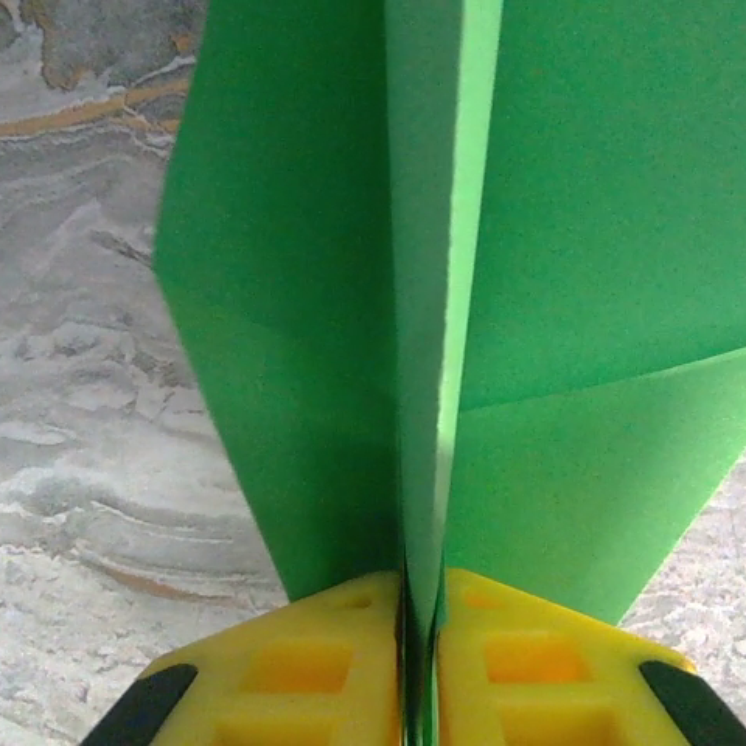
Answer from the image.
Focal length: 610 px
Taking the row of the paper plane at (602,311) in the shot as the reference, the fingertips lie below it.
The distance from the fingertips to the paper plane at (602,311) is 5 centimetres.
